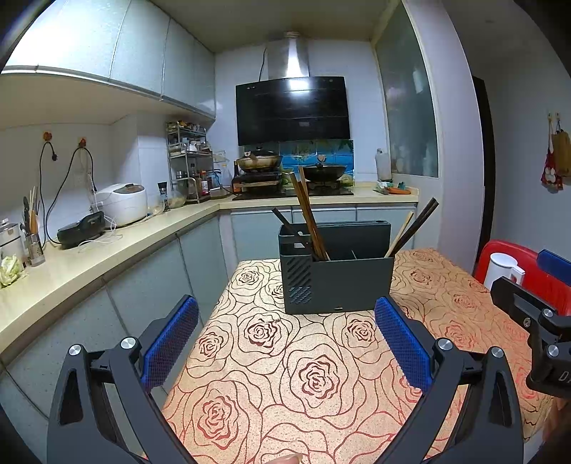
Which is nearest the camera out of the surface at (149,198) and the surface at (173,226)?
Pretty sure it's the surface at (173,226).
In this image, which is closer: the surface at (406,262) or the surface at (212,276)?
The closer one is the surface at (406,262).
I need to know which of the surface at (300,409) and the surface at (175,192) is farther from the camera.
The surface at (175,192) is further away.
